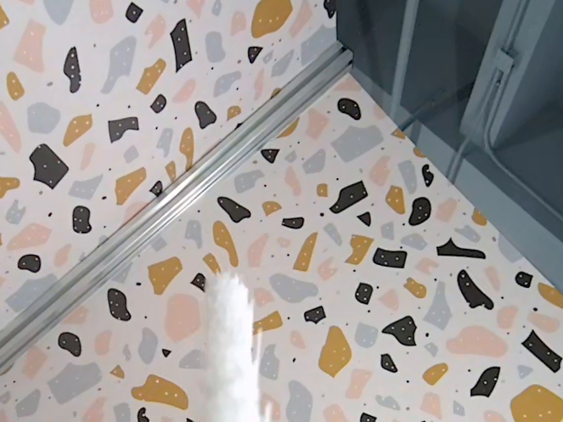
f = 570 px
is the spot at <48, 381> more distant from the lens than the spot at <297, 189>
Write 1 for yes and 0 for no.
0
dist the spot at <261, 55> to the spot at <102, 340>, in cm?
Approx. 39.1 cm
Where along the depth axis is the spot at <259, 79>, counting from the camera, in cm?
Approx. 78.7 cm
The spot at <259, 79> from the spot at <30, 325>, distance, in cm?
Approx. 41.9 cm
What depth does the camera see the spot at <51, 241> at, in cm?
Approx. 67.2 cm
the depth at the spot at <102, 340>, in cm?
Approx. 71.7 cm
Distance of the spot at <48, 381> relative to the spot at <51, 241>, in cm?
Approx. 17.4 cm
